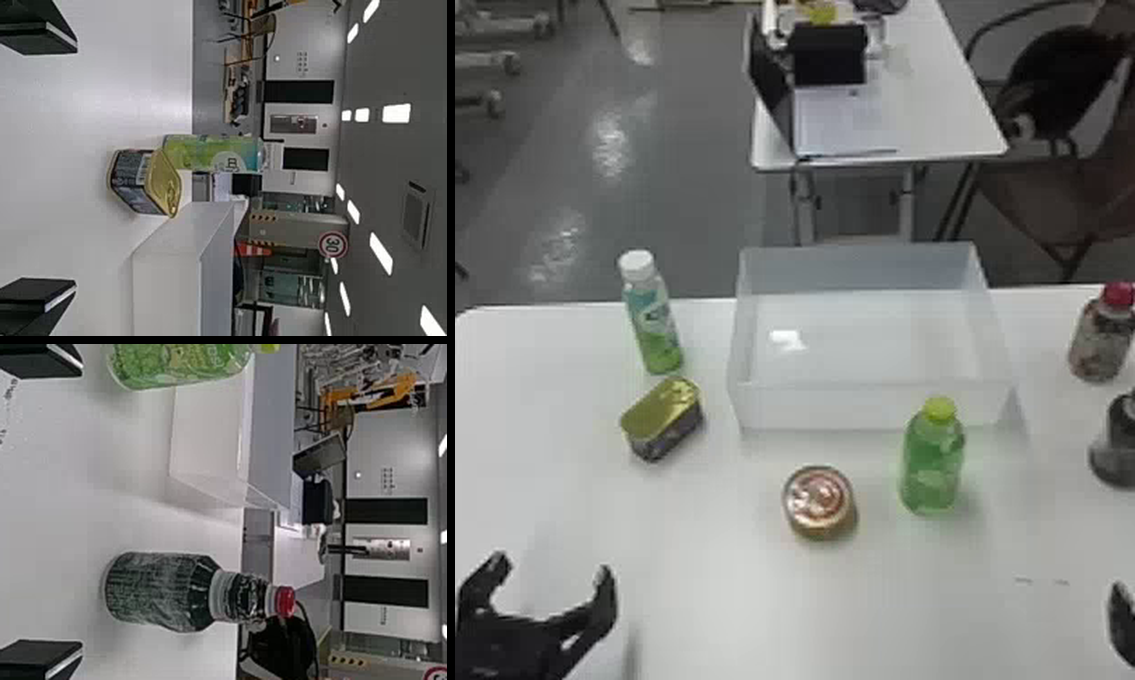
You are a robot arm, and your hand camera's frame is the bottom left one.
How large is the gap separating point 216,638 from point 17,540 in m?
0.371

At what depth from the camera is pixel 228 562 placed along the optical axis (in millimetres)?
587

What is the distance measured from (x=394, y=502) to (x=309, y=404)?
9.870ft

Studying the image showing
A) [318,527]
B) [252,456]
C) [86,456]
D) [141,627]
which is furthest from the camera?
[318,527]

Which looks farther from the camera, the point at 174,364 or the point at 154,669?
the point at 154,669

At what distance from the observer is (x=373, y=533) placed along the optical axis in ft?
21.858

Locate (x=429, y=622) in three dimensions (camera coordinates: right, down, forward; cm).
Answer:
(395.7, 212.3, 638.3)

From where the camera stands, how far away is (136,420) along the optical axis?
0.367m

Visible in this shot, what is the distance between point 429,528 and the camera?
6.326 m

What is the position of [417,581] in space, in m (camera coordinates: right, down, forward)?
(3.727, 1.322, 6.435)

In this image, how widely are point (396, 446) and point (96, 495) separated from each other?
7182 millimetres

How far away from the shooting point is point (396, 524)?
6524 mm

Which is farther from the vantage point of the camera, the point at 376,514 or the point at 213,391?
the point at 376,514

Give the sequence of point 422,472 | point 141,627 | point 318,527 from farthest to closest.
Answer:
point 422,472 > point 318,527 > point 141,627

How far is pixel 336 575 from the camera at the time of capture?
22.791ft

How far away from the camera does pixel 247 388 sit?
65.3cm

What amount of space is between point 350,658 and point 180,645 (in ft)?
24.338

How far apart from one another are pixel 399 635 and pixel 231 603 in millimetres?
7520

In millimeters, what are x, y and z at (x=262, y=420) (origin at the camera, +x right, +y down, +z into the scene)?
(76, -176, 670)

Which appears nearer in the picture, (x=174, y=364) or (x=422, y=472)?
(x=174, y=364)

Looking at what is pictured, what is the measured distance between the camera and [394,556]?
655.1 centimetres

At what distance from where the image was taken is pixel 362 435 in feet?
21.959

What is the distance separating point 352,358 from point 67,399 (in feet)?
15.831
